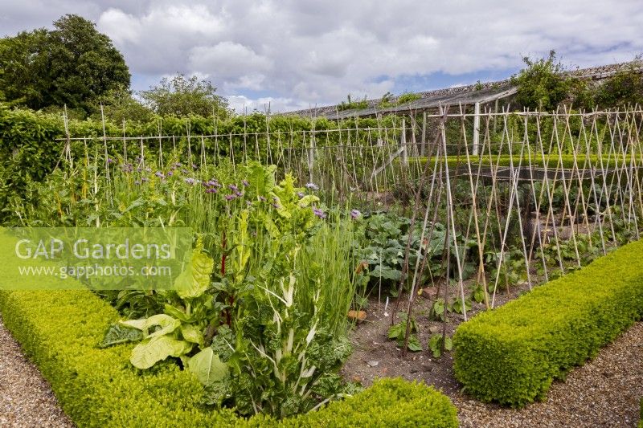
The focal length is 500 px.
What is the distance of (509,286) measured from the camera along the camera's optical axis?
5258 mm

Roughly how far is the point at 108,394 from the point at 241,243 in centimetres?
110

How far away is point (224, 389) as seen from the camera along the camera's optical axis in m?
2.78

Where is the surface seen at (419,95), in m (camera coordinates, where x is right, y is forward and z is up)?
(3.99, 20.61, 4.83)

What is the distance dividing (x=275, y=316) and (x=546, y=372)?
2054 mm

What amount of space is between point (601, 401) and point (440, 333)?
123 cm

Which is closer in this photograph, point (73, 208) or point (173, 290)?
point (173, 290)

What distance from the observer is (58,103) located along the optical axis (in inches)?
1105

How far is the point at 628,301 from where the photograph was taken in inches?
177

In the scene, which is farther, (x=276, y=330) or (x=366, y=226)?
(x=366, y=226)

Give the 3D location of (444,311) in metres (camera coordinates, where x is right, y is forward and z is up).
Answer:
(0.94, 3.86, -0.75)

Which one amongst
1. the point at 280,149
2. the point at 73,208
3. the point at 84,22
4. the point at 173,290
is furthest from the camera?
the point at 84,22

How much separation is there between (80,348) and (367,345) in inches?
81.8

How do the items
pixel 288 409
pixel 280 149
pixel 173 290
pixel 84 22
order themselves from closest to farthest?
pixel 288 409 → pixel 173 290 → pixel 280 149 → pixel 84 22

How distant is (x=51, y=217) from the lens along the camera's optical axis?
5535mm

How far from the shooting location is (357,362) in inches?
149

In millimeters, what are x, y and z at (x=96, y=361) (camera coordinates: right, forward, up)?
(-1367, 3055, -897)

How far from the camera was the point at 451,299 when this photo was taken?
4.76m

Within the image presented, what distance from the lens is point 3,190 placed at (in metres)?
7.53

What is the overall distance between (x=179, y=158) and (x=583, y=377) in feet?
23.3

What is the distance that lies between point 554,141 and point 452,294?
10088 mm

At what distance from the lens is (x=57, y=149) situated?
7.94 meters
